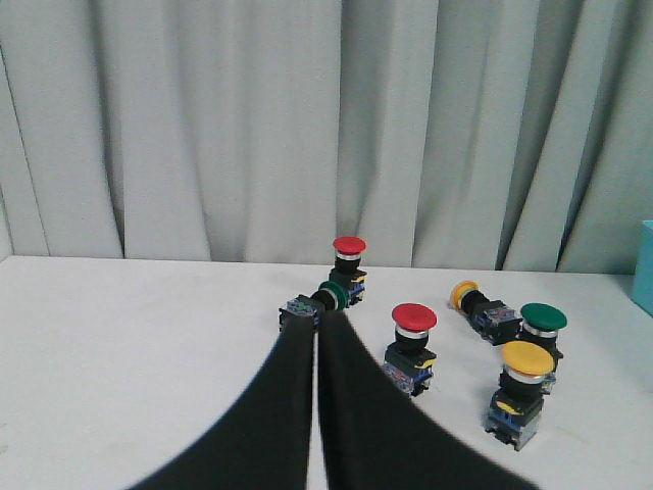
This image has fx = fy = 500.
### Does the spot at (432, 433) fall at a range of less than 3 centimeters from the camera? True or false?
False

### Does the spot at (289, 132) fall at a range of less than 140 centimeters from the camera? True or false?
True

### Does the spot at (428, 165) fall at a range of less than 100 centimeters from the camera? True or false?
True

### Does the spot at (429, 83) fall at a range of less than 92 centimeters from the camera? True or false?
True

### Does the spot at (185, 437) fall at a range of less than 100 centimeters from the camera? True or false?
True

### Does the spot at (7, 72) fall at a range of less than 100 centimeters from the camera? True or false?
True

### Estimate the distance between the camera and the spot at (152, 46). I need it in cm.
57.0 centimeters

